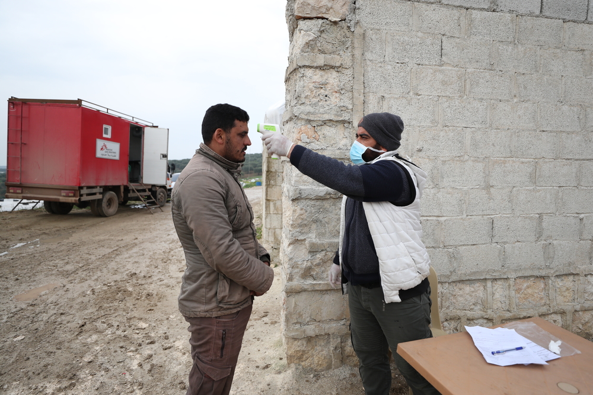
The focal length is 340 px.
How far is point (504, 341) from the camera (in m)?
1.604
